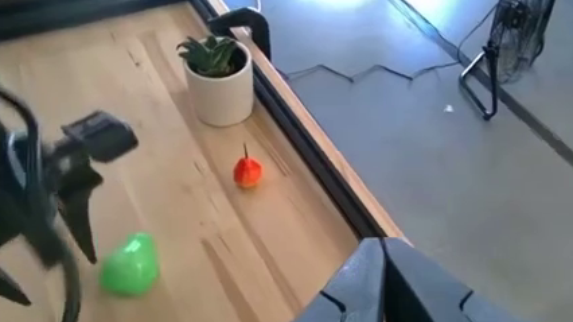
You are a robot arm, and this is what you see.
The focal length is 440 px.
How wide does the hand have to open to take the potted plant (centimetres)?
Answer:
7.2 cm or so.
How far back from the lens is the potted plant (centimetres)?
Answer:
The potted plant sits about 48.3 cm away.
